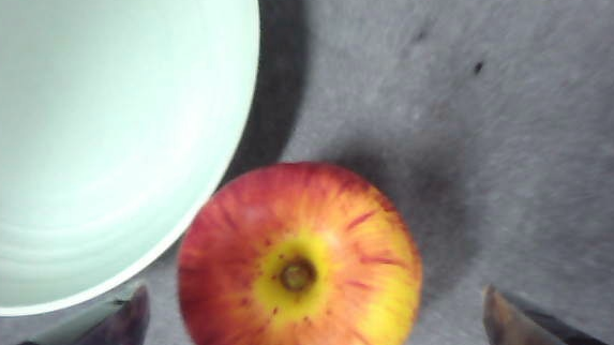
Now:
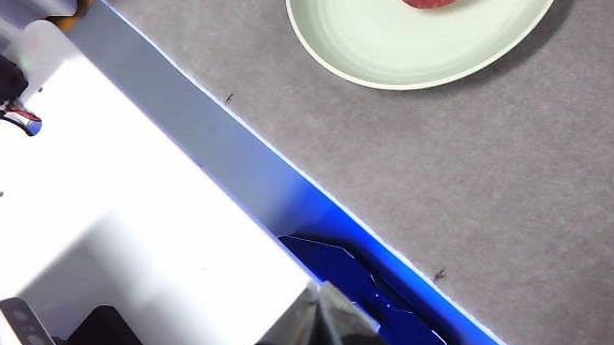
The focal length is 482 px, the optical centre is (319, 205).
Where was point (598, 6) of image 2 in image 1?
[331, 118]
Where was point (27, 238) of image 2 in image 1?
out of view
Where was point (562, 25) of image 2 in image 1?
[278, 153]
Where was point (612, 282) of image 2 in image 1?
out of view
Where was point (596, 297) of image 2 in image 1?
out of view
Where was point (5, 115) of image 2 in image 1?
out of view
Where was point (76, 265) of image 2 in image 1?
out of view
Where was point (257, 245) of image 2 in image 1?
out of view
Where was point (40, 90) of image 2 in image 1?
out of view
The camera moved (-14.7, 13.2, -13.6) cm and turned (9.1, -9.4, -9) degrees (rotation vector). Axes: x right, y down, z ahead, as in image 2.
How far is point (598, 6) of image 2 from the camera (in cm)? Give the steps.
In image 1: (331, 118)
Lens distortion: small
Corrected for the turn = (331, 118) rotated by (-9.1, 9.4, 9) degrees = (418, 204)
Parallax in y = 204 - 6 = 198 px
Pixels from centre = 204 - 205 = -1 px
Depth = (focal length · move down - pixels from centre · move ahead) / parallax = (482 · 13.2 - (-1) · (-13.6)) / 198 = (6362.4 - 13.6) / 198 = 6348.8 / 198 = 32.1 cm
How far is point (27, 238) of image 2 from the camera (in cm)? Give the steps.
In image 1: out of view, so can't triangulate
Estimated depth ≈ 42.9 cm
